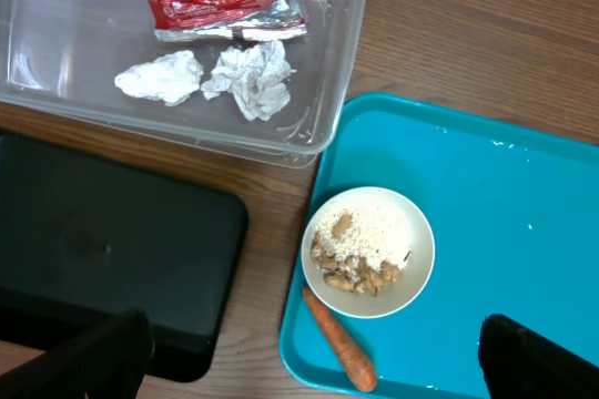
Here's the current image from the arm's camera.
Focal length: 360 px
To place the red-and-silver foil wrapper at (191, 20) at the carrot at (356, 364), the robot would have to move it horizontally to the right in the image.
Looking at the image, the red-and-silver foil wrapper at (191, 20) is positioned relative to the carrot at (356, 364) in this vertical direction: up.
